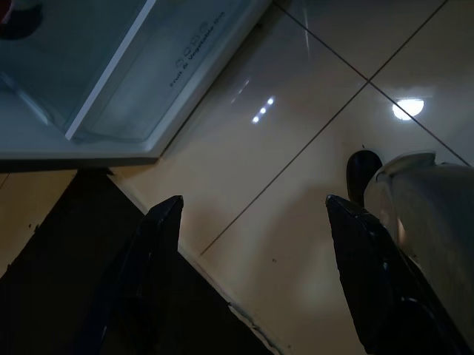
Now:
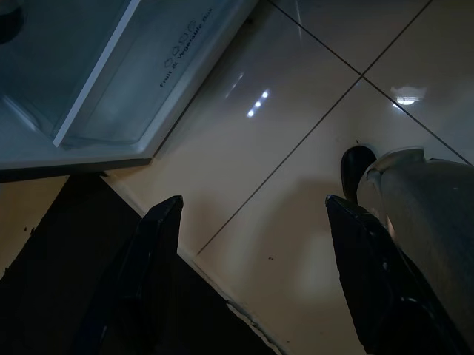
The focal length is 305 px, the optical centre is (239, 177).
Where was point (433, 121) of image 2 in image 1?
[439, 128]
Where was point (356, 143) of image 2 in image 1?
[362, 147]
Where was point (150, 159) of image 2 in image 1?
[157, 158]
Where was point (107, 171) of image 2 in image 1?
[113, 169]
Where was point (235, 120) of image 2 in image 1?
[240, 124]
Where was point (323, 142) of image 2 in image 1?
[329, 146]
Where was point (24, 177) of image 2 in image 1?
[35, 169]
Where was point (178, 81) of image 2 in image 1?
[188, 82]
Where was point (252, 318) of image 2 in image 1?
[253, 321]
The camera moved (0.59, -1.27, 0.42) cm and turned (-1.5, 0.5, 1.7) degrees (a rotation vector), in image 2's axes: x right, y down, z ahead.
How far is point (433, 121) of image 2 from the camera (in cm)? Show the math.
Same point in image 1: (439, 128)
Lens distortion: small
Corrected for the turn = (439, 128) rotated by (1.5, -0.5, -1.7) degrees = (435, 114)
Shift in y = 114 - 121 = -7 px, too small to triangulate
Estimated depth ≈ 53.4 cm
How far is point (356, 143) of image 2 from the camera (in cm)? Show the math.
Same point in image 1: (362, 147)
Lens distortion: small
Corrected for the turn = (362, 147) rotated by (1.5, -0.5, -1.7) degrees = (358, 135)
Shift in y = 135 - 143 = -8 px, too small to triangulate
Estimated depth ≈ 57.3 cm
